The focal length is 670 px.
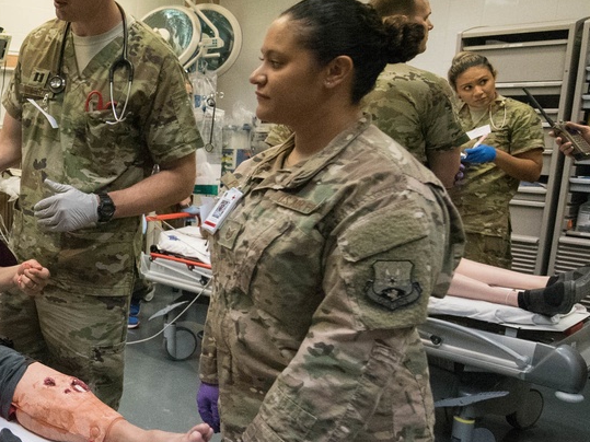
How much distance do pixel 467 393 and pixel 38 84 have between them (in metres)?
2.02

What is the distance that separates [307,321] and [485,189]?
257 centimetres

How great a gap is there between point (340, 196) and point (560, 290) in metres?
1.69

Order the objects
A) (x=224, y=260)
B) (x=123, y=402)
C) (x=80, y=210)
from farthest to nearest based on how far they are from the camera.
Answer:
(x=123, y=402), (x=80, y=210), (x=224, y=260)

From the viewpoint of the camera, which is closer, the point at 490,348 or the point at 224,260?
the point at 224,260

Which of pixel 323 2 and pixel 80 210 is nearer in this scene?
pixel 323 2

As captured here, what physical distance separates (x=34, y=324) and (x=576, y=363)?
1923mm

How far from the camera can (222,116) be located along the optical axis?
5.88 m

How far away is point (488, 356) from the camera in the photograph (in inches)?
105

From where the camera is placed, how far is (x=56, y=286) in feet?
5.79

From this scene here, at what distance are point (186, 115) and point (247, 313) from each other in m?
0.76

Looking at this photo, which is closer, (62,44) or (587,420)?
(62,44)

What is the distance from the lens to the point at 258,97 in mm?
1269

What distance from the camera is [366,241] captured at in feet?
3.44

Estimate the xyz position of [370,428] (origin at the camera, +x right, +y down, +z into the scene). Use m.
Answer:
(0.13, 0.35, 1.16)

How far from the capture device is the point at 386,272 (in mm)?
1046

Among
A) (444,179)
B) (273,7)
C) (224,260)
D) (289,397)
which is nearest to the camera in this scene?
(289,397)

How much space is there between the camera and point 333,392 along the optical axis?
1057 mm

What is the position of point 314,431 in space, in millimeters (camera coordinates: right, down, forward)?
(29, 334, 1065)

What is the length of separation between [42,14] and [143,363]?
3.30 m

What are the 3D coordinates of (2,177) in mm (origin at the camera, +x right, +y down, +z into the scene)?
(-2021, -302, 4447)

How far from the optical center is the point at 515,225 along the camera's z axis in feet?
15.5

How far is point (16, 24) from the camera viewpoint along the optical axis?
17.2 feet
